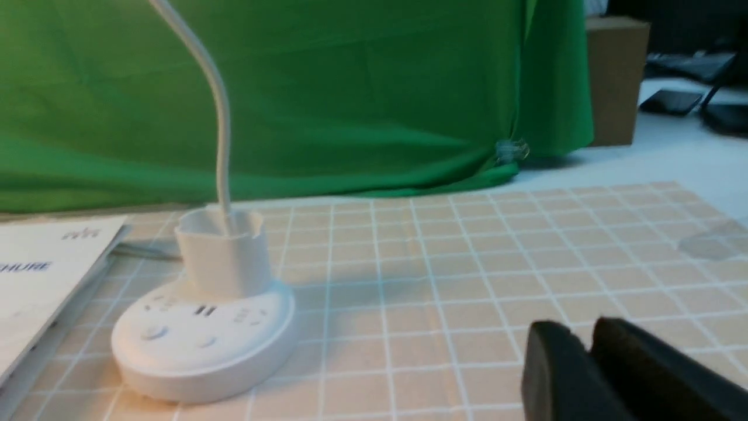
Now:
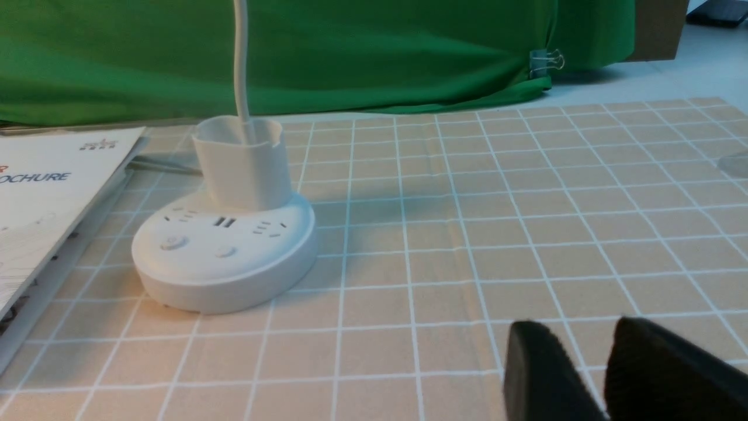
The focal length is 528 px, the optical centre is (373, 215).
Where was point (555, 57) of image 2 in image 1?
[520, 146]
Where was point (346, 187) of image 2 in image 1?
[326, 270]
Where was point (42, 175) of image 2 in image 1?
[24, 264]
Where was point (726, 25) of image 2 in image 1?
[676, 113]
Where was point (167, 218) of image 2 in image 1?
[148, 308]
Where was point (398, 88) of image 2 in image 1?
[375, 174]
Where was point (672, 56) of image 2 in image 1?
[629, 142]
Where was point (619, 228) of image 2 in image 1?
[588, 310]
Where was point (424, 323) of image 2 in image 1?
[405, 410]
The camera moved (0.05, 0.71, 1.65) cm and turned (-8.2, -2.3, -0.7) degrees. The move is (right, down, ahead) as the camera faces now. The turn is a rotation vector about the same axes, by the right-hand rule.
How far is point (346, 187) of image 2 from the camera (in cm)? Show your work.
In image 1: (326, 270)
Lens distortion: small
Corrected for the turn = (326, 270) rotated by (8.2, 2.3, 0.7) degrees = (347, 194)
Shift in y = 194 − 187 = 7 px, too small to triangulate
Depth ≈ 48.9 cm
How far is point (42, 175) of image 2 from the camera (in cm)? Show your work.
In image 1: (24, 264)
Lens distortion: small
Corrected for the turn = (24, 264) rotated by (8.2, 2.3, 0.7) degrees = (54, 184)
Shift in x = 54 − 42 = 12 px
Pixels from centre = 54 − 373 = -319 px
Depth = (focal length × move right − pixels from centre × move ahead) / shift = (528 × 0.05 − (-319) × 1.65) / 12 = (26.4 − (-526.35)) / 12 = 552.75 / 12 = 46.1 cm
